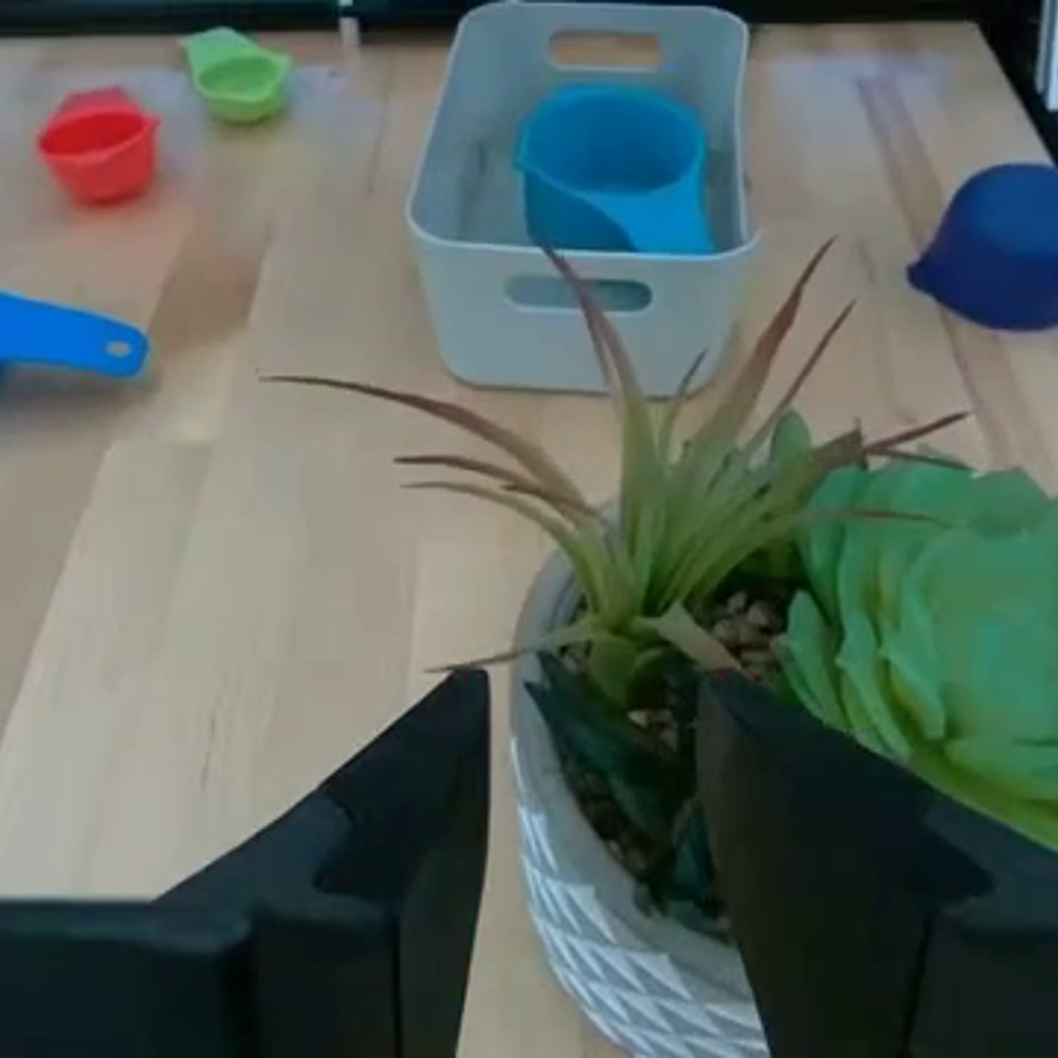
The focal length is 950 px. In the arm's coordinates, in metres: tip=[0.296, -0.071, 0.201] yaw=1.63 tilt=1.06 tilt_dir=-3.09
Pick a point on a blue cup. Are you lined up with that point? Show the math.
Blue cup: at (615, 142)
Where the gripper would land if it went straight down: below the picture
Gap right in the picture ~ 0.047 m
Gap up in the picture ~ 0.393 m
Picture right, in the arm's axes = (cos(yaw), sin(yaw)) = (cos(1.63), sin(1.63)) = (-0.059, 0.998)
Picture up, in the arm's axes = (-sin(yaw), cos(yaw)) = (-0.998, -0.059)
Move = gap right * picture right + gap up * picture up = 0.047 * (-0.059, 0.998) + 0.393 * (-0.998, -0.059) = (-0.395, 0.024) m
New position = tip + move = (0.296, -0.071) + (-0.395, 0.024) = (-0.099, -0.047) m
Distance to move = sqrt((-0.395)**2 + 0.024**2) = 0.396 m
Lined up (within 0.02 m)? 0.396 >= 0.02, so no
